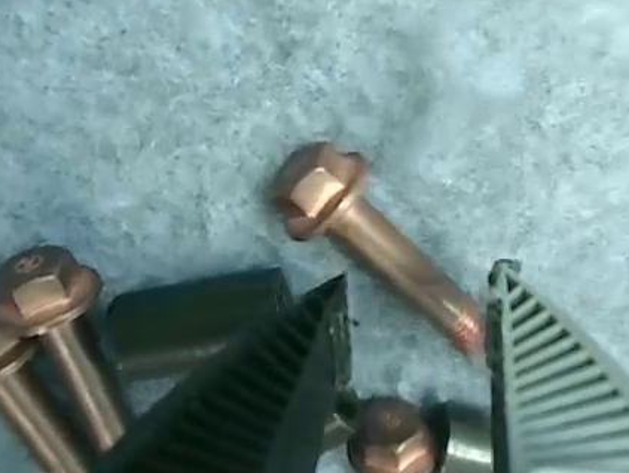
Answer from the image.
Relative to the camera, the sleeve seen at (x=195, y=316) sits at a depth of 13.2 cm.
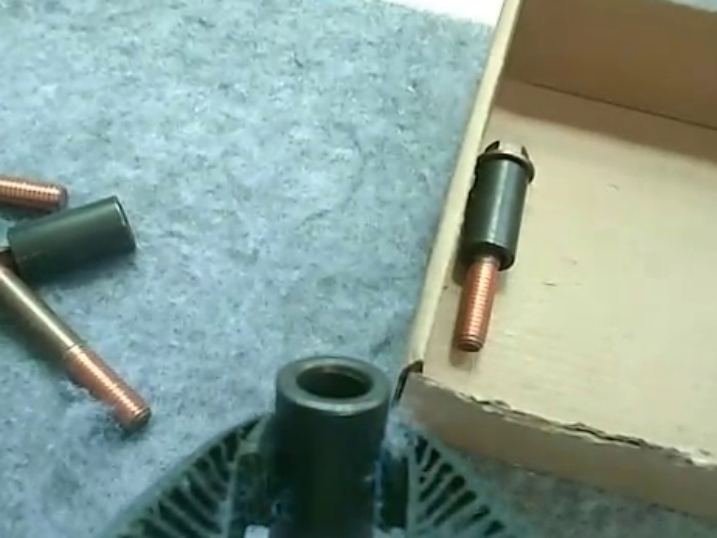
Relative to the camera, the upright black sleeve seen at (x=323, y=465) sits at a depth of 11.4 cm.
